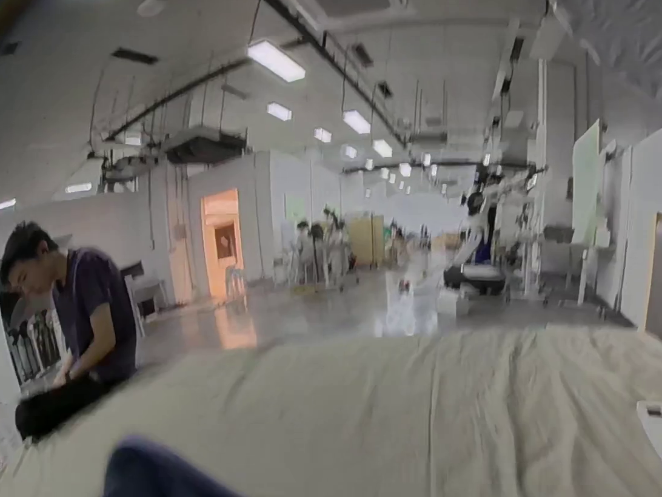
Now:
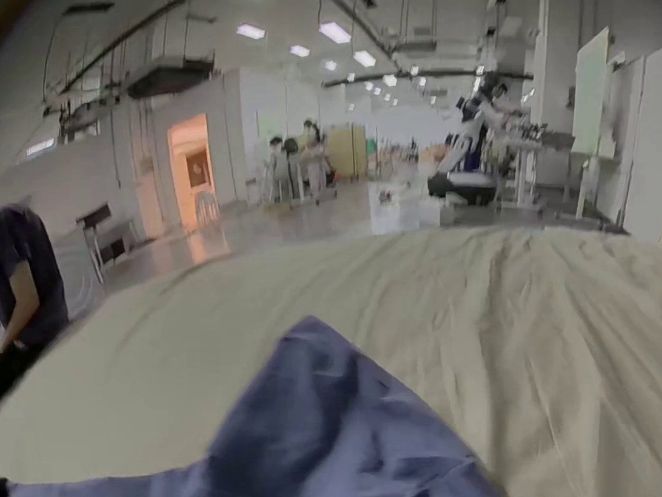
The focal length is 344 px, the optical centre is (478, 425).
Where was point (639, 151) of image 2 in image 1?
[631, 235]
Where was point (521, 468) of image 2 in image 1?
[532, 464]
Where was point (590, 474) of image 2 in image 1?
[568, 467]
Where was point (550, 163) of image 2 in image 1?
[553, 253]
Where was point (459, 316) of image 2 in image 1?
[493, 394]
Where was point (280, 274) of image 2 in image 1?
[358, 360]
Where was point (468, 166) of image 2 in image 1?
[479, 258]
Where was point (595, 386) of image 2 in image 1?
[573, 429]
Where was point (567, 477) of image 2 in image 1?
[556, 468]
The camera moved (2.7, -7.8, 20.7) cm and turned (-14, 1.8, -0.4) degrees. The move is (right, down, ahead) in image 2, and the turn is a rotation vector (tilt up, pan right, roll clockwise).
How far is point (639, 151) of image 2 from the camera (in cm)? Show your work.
Same point in image 1: (631, 235)
Lens distortion: too large to triangulate
Depth ≈ 203.4 cm
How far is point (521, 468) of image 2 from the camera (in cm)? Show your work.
Same point in image 1: (532, 464)
Lens distortion: small
Corrected for the turn = (532, 464) rotated by (14, -1.8, 0.4) degrees = (521, 380)
Disparity in y = 380 - 468 = -88 px
Pixels from centre = 380 - 425 = -45 px
Depth = (focal length * move down - pixels from centre * move ahead) / disparity = (344 * (-7.8) - (-45) * 20.7) / (-88) = (-2683.2 - (-931.5)) / (-88) = -1751.7 / (-88) = 19.9 cm
